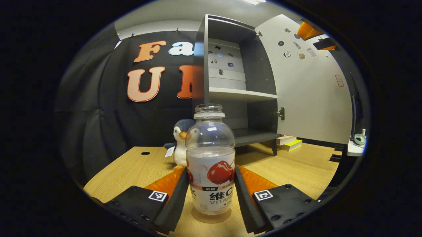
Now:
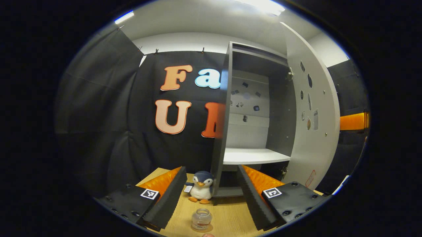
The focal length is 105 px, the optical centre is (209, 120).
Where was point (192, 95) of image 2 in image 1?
[166, 62]
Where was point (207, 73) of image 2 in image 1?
[181, 45]
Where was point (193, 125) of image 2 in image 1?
[167, 88]
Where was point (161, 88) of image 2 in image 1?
[135, 60]
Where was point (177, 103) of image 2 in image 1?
[150, 70]
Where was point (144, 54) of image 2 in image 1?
[120, 39]
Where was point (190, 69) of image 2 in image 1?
[163, 43]
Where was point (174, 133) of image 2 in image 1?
[148, 100]
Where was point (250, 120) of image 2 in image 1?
[226, 74]
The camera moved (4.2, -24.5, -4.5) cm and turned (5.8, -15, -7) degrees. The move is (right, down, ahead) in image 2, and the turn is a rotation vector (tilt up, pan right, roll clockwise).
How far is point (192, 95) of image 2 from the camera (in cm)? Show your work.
Match in image 1: (166, 62)
Lens distortion: too large to triangulate
Depth ≈ 80.2 cm
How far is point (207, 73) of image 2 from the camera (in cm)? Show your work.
Match in image 1: (181, 45)
Lens distortion: too large to triangulate
Depth ≈ 83.7 cm
